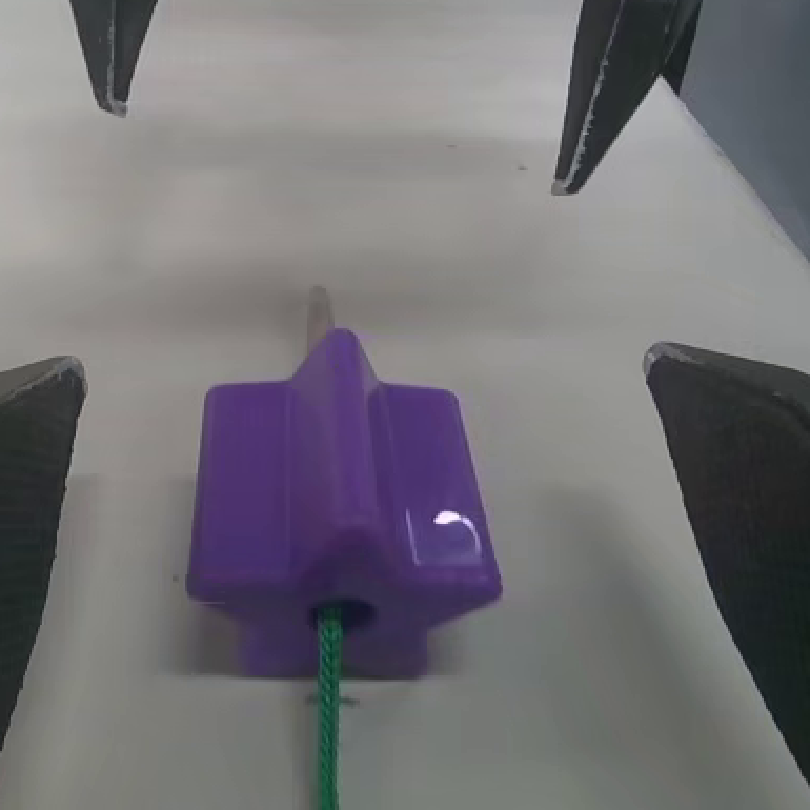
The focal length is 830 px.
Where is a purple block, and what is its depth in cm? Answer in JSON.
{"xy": [337, 495], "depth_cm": 8.5}
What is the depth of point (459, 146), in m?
0.196
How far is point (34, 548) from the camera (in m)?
0.083
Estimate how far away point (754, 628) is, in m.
0.079
